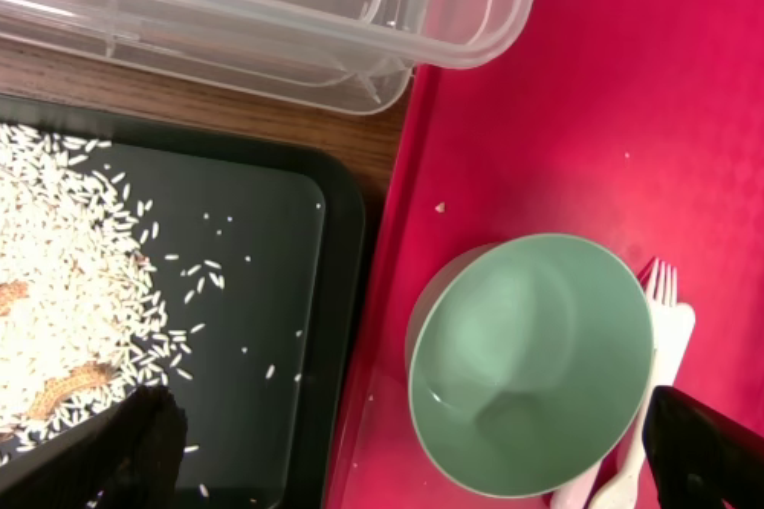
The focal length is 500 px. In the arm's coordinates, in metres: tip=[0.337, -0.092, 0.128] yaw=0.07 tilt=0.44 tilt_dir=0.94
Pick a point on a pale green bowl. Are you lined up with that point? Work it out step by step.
Pale green bowl: at (530, 350)
Spot straight below the gripper: (328, 281)
Error right in the image ≈ 0.109 m
Error up in the image ≈ -0.046 m
Image right, in the arm's axes = (cos(yaw), sin(yaw)) = (cos(0.07), sin(0.07)) = (0.998, 0.070)
Image up, in the arm's axes = (-sin(yaw), cos(yaw)) = (-0.070, 0.998)
Move = error right × image right + error up × image up = 0.109 × (0.998, 0.070) + (-0.046) × (-0.070, 0.998) = (0.112, -0.038) m
Goal = tip + move = (0.337, -0.092) + (0.112, -0.038) = (0.449, -0.130) m
Distance to move = √(0.112² + (-0.038)²) = 0.118 m
Lined up (within 0.02 m)? 0.118 ≥ 0.02, so no
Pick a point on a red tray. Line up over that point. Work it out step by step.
Red tray: at (666, 133)
Spot straight below the gripper: (328, 281)
Error right in the image ≈ 0.185 m
Error up in the image ≈ 0.070 m
Image right, in the arm's axes = (cos(yaw), sin(yaw)) = (cos(0.07), sin(0.07)) = (0.998, 0.070)
Image up, in the arm's axes = (-sin(yaw), cos(yaw)) = (-0.070, 0.998)
Move = error right × image right + error up × image up = 0.185 × (0.998, 0.070) + 0.070 × (-0.070, 0.998) = (0.180, 0.083) m
Goal = tip + move = (0.337, -0.092) + (0.180, 0.083) = (0.517, -0.009) m
Distance to move = √(0.180² + 0.083²) = 0.198 m
Already lined up (within 0.02 m)? 0.198 ≥ 0.02, so no
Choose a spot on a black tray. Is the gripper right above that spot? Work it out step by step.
Black tray: at (280, 187)
Spot straight below the gripper: (328, 281)
Error right in the image ≈ -0.018 m
Error up in the image ≈ 0.039 m
Image right, in the arm's axes = (cos(yaw), sin(yaw)) = (cos(0.07), sin(0.07)) = (0.998, 0.070)
Image up, in the arm's axes = (-sin(yaw), cos(yaw)) = (-0.070, 0.998)
Move = error right × image right + error up × image up = -0.018 × (0.998, 0.070) + 0.039 × (-0.070, 0.998) = (-0.021, 0.038) m
Goal = tip + move = (0.337, -0.092) + (-0.021, 0.038) = (0.316, -0.054) m
Distance to move = √((-0.021)² + 0.038²) = 0.043 m
Lined up (within 0.02 m)? 0.043 ≥ 0.02, so no
